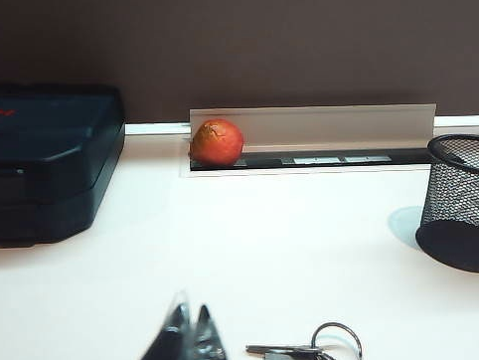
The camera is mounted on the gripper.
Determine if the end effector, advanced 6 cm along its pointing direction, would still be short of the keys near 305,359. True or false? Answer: True.
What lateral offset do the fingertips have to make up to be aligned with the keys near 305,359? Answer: It comes to 5.6 cm to the right.
